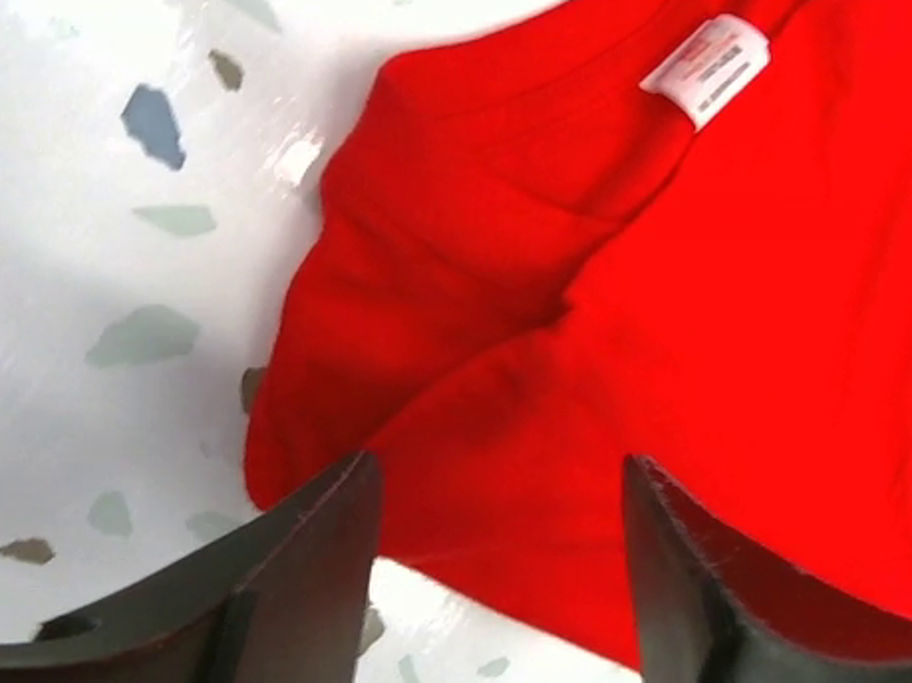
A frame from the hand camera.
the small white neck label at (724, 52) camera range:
0.183 meters.
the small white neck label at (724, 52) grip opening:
0.026 meters.
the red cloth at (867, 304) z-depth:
0.241 meters.
